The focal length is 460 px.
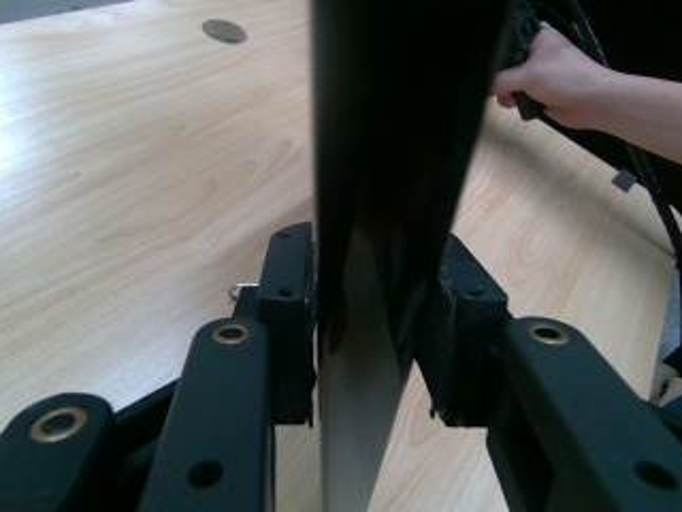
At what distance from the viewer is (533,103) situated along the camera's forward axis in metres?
0.479

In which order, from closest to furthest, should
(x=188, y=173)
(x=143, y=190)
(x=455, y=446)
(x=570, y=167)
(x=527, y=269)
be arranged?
(x=455, y=446)
(x=143, y=190)
(x=188, y=173)
(x=527, y=269)
(x=570, y=167)

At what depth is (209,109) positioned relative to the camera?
0.404m

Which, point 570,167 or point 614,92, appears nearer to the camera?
point 614,92

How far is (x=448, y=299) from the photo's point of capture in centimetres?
8.3

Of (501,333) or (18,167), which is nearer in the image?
(501,333)

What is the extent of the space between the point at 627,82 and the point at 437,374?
0.463 metres

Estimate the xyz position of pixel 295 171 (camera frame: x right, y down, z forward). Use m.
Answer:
(-0.039, -0.071, 0.389)

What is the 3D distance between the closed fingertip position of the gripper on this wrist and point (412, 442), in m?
0.200

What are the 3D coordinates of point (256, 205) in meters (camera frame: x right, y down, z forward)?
(-0.065, -0.038, 0.351)

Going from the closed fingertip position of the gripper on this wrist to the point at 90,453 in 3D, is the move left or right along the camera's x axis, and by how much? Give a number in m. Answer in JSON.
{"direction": "left", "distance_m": 0.032}

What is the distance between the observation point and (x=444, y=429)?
11.35 inches

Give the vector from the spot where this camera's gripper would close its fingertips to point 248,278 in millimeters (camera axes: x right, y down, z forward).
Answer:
(-65, 13, 195)

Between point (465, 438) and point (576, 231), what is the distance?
0.909ft

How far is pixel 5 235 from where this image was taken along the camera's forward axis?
26.6 centimetres

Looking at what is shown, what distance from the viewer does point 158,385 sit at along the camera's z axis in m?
0.245

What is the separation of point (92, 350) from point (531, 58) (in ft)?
1.463

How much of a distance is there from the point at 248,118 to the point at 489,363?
1.236 ft

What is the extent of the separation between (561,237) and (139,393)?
0.396m

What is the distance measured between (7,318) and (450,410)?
252mm

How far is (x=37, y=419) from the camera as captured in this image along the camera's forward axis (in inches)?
2.22

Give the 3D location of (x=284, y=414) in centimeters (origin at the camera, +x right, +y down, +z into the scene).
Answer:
(-1.0, 2.9, 8.4)

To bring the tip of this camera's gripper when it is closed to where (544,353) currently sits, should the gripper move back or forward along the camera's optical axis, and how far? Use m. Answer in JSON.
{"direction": "back", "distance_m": 0.041}

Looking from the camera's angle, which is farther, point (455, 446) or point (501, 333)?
point (455, 446)

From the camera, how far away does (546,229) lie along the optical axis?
0.457 meters

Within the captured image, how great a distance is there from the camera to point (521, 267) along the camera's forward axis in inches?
16.14

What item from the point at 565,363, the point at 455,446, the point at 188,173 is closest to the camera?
the point at 565,363
